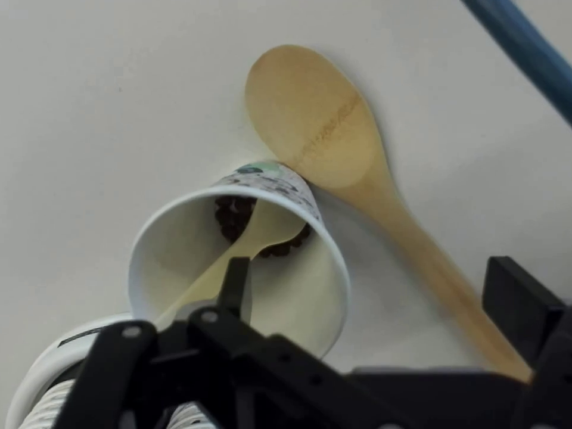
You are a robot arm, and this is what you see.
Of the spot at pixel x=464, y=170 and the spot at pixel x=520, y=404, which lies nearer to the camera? The spot at pixel x=520, y=404
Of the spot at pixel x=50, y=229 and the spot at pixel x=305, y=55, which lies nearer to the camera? The spot at pixel x=305, y=55
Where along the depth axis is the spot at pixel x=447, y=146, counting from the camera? 25.5 centimeters
